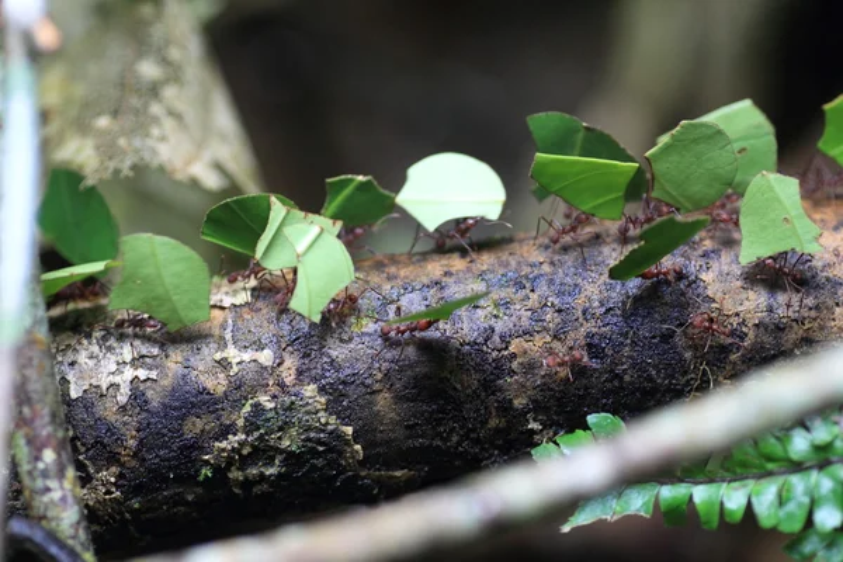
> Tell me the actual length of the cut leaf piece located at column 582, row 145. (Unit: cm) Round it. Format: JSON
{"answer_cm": 2}
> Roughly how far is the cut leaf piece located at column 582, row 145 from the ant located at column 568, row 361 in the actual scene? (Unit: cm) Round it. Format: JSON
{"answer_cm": 4}
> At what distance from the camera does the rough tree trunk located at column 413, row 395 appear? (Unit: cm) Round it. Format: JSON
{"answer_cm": 17}
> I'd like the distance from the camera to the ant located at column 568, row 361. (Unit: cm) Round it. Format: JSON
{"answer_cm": 16}
